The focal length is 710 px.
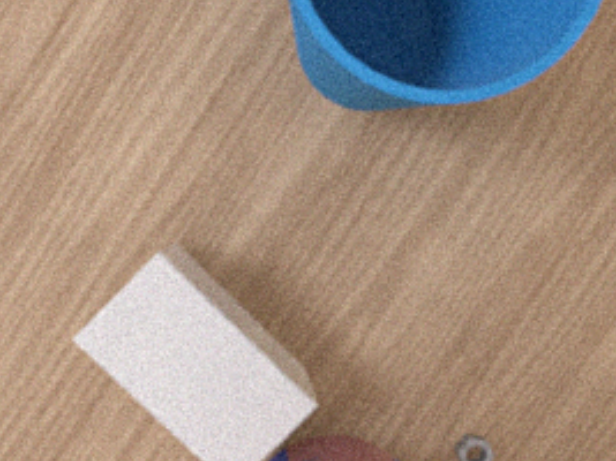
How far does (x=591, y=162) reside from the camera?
0.942 ft

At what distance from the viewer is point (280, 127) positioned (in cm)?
27.5

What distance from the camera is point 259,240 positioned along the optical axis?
0.276 m

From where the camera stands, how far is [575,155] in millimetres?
286

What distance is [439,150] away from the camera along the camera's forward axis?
0.281m

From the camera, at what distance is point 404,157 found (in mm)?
280

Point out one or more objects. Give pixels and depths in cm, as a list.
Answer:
- block (199,365): 22.3 cm
- nut (478,459): 28.5 cm

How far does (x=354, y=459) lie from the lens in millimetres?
251
